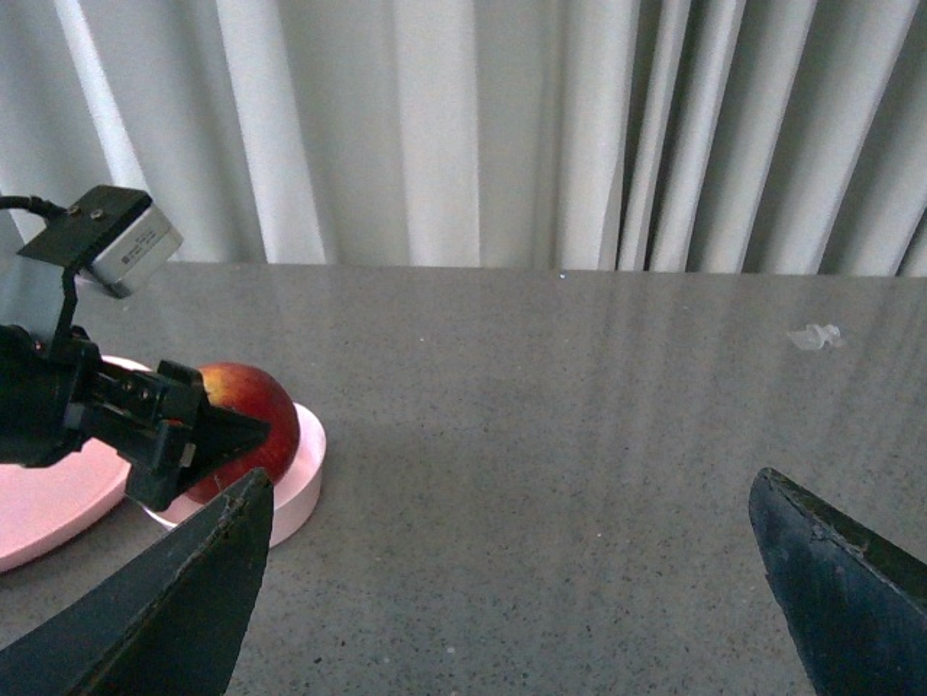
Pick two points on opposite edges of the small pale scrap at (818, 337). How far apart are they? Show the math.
True size ~ 5.4 cm
Opposite edges: (788, 337), (840, 337)
Size in pixels = 840 - 788 = 52 px
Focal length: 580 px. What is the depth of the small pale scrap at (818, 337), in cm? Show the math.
Depth = focal length * true size / size in pixels = 580 * 5.4 / 52 = 60.2 cm
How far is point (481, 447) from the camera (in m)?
0.44
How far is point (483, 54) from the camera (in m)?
0.57
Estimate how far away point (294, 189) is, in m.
0.68
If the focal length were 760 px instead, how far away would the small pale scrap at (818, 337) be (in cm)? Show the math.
Depth = focal length * true size / size in pixels = 760 * 5.4 / 52 = 78.9 cm
